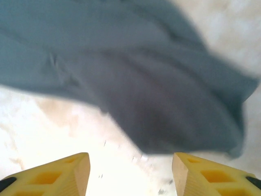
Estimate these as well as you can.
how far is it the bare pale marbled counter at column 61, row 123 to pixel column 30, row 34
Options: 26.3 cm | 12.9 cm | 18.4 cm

12.9 cm

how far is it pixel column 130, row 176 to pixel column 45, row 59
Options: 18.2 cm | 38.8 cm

18.2 cm

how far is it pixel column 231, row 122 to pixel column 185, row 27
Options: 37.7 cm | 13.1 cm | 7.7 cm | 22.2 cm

13.1 cm

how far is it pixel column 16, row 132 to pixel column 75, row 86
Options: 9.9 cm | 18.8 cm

9.9 cm

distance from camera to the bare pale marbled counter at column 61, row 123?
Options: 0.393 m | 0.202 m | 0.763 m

0.202 m

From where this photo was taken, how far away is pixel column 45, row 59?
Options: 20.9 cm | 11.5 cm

20.9 cm

